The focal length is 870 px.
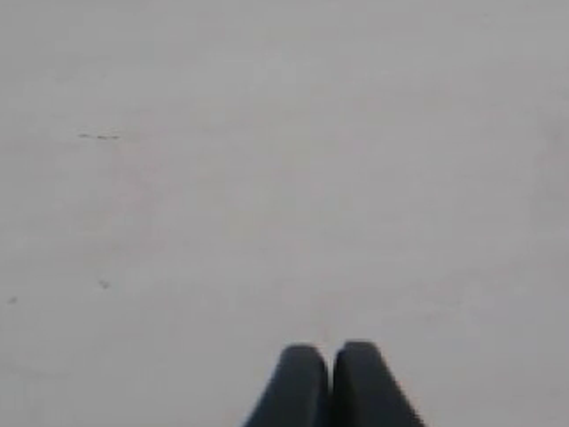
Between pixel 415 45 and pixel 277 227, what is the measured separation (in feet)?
0.551

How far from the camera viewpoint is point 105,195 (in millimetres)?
430

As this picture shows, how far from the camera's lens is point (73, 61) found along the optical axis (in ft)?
1.774

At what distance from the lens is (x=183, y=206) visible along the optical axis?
0.415m

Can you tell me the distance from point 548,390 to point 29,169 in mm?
284

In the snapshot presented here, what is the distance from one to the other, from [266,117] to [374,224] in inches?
4.24

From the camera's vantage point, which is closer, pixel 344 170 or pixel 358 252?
pixel 358 252

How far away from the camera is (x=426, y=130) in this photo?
433 mm

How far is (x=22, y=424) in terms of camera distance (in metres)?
0.331

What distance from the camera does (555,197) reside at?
1.245 feet

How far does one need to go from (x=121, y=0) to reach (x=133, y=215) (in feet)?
0.778

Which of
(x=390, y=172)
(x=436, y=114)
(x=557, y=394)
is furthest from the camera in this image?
(x=436, y=114)

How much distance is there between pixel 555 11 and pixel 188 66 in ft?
0.721

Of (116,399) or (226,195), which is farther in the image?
(226,195)

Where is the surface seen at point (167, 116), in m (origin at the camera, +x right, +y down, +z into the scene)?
(-0.063, -0.053, 0.478)

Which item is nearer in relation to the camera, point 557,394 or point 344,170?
point 557,394

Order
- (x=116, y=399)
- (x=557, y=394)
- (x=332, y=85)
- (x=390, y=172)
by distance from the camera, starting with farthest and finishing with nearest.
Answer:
(x=332, y=85) > (x=390, y=172) > (x=116, y=399) > (x=557, y=394)

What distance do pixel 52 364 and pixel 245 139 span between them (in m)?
0.156

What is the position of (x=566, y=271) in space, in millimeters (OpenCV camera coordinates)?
(112, 23, 345)

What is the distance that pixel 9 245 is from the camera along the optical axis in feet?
1.352

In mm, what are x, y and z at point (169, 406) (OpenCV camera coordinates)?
(-42, 70, 326)

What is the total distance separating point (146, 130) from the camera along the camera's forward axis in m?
0.470

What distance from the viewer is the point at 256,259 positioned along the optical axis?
37.8 cm
